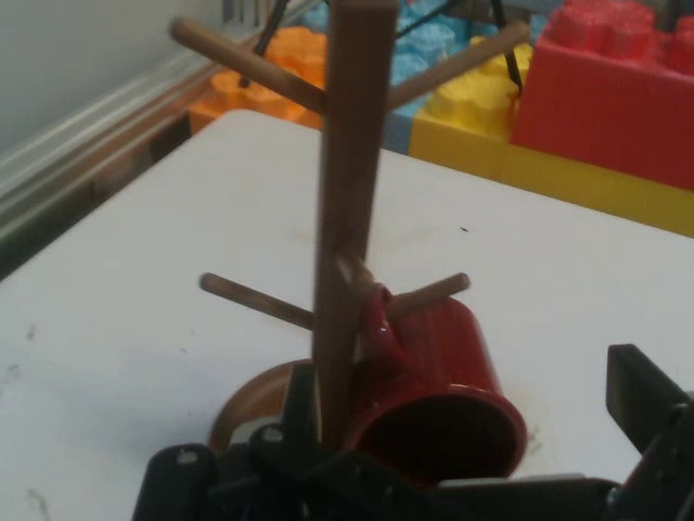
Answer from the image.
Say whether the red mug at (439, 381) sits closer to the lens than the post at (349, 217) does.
no
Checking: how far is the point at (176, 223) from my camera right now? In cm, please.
roughly 62.0 cm
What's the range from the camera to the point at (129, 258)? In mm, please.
roughly 579 mm
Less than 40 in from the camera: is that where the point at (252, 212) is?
yes
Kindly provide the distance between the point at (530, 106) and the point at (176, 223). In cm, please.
roughly 53.1 cm
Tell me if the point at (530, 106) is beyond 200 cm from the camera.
no
